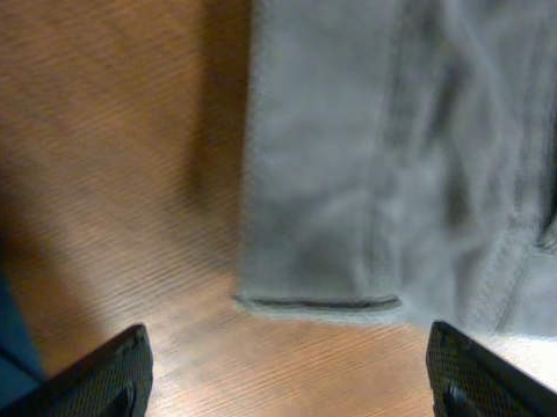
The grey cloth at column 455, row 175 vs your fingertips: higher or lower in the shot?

In the shot, the grey cloth at column 455, row 175 appears higher than the fingertips.

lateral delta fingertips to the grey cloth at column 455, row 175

The side-to-side move that centers the gripper on the grey cloth at column 455, row 175 is 2.1 in to the right.

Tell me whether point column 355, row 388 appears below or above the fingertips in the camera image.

In the camera image, point column 355, row 388 is below the fingertips.

